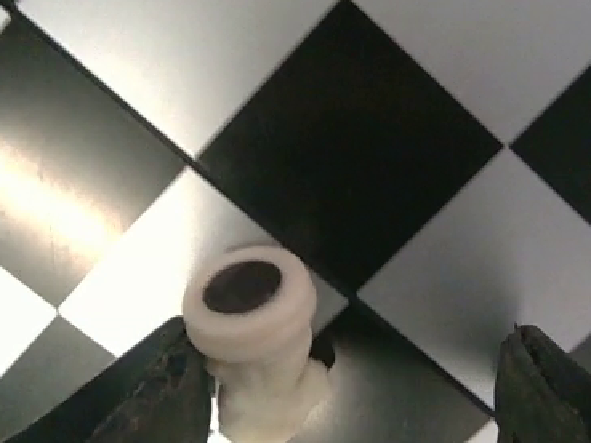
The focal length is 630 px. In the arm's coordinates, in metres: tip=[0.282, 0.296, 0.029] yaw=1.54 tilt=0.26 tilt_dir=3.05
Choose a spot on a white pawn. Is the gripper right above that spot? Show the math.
White pawn: at (249, 303)
Going straight down, the gripper lands at: (359, 342)
Gap right in the picture ≈ -0.015 m
Gap up in the picture ≈ 0.012 m
Picture right, in the arm's axes = (cos(yaw), sin(yaw)) = (cos(1.54), sin(1.54)) = (0.031, 1.000)
Picture up, in the arm's axes = (-sin(yaw), cos(yaw)) = (-1.000, 0.031)
Move = gap right · picture right + gap up · picture up = -0.015 · (0.031, 1.000) + 0.012 · (-1.000, 0.031) = (-0.012, -0.015) m
Target = tip + move = (0.282, 0.296) + (-0.012, -0.015) = (0.270, 0.281) m
Distance to move = √((-0.012)² + (-0.015)²) = 0.019 m
Lined up (within 0.02 m)? 0.019 < 0.02, so yes
